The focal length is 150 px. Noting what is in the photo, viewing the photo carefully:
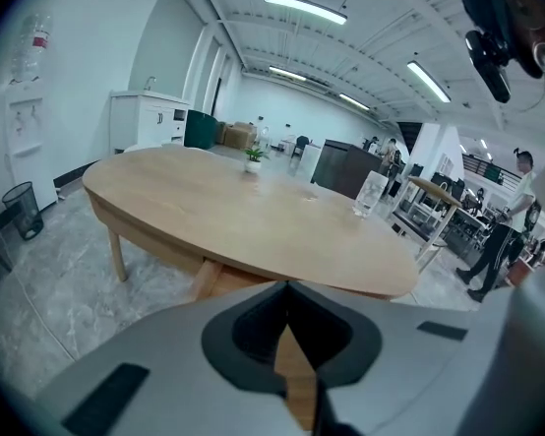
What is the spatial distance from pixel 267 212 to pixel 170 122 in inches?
82.65

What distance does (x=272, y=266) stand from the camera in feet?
0.63

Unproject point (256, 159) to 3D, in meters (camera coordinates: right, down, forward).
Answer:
(-0.057, -0.197, 0.480)

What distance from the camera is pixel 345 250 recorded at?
10.17 inches

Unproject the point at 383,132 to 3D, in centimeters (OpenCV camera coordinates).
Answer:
(401.7, -311.5, 404.6)

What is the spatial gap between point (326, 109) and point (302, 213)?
544.8cm

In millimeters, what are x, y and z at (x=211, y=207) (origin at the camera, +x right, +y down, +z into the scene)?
(-114, -19, 270)

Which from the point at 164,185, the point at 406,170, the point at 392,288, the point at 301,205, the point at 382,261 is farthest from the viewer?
the point at 406,170

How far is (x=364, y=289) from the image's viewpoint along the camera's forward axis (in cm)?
18.5

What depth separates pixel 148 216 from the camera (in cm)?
19.9

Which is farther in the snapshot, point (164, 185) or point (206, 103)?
point (206, 103)

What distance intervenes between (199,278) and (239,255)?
67mm

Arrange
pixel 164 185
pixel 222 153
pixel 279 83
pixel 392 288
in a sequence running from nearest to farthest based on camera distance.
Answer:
pixel 392 288 → pixel 164 185 → pixel 222 153 → pixel 279 83

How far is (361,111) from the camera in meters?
3.85

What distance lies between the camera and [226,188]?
0.35 meters

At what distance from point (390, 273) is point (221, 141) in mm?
4024

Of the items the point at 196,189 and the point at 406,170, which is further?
the point at 406,170

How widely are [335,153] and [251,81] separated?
4.78m

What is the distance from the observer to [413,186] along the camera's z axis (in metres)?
2.77

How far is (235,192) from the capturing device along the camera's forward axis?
1.139 ft

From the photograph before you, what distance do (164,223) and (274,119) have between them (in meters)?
5.38

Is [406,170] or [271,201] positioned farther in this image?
[406,170]

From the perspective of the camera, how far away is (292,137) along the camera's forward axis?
4.58 metres
